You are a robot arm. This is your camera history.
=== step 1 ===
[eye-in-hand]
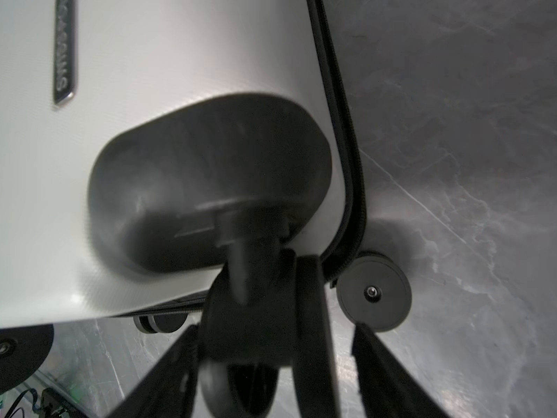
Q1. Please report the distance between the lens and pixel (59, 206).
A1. That's 3.5 inches.

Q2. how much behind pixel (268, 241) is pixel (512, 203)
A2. It's 4.4 inches farther away.

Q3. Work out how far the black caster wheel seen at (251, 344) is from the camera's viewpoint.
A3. It's about 3.0 inches away.

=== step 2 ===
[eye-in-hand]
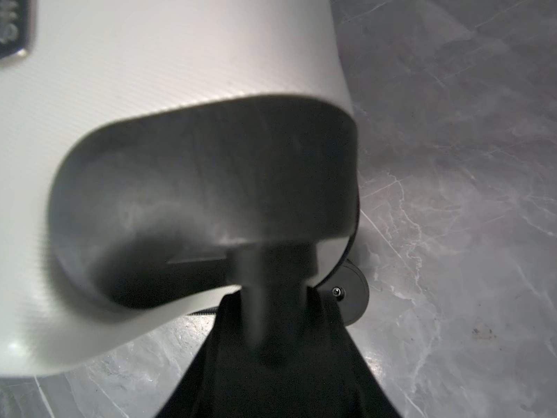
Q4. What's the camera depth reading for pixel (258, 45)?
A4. Around 2.1 inches.

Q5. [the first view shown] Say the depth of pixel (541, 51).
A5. I'd say 7.4 inches.

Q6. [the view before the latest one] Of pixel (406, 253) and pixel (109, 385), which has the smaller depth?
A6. That's pixel (406, 253).

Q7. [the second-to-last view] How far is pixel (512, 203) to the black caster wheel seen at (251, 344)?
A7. Estimated: 9.1 inches.

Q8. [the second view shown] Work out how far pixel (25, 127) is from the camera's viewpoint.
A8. About 2.4 inches from the camera.

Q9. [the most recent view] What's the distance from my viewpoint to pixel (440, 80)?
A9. Roughly 9.5 inches.

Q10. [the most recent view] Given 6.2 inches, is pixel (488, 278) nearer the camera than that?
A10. Nope.

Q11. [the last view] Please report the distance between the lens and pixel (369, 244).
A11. Roughly 9.9 inches from the viewpoint.

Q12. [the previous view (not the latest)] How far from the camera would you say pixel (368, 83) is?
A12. The camera is 9.7 inches from pixel (368, 83).

